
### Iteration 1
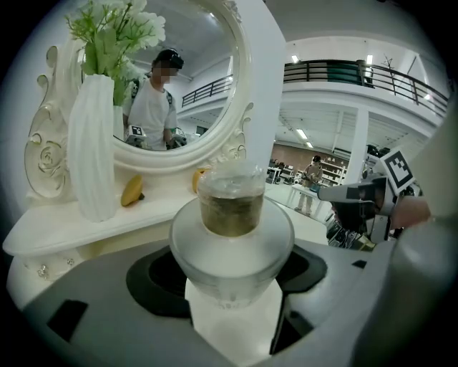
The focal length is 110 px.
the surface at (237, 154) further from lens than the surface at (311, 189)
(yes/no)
no
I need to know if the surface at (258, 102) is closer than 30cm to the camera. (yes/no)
no
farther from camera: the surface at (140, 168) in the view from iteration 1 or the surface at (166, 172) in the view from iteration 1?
The surface at (166, 172) in the view from iteration 1 is deeper.

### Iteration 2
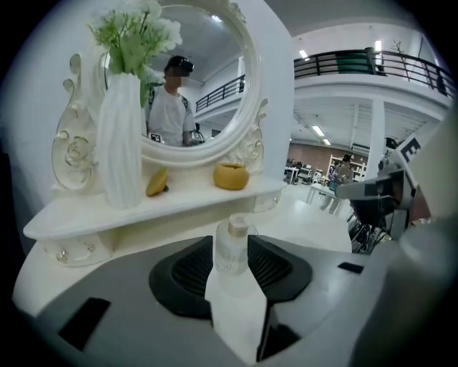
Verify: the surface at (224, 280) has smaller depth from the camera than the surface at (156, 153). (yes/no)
yes
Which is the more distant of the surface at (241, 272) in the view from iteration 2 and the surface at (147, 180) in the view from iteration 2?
The surface at (147, 180) in the view from iteration 2 is the more distant one.
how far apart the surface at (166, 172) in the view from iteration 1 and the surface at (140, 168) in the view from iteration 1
They're about 6.1cm apart.
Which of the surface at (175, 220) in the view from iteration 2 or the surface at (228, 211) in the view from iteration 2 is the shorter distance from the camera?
It's the surface at (175, 220) in the view from iteration 2.
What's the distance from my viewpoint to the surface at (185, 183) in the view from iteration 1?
Close to 29.3cm.
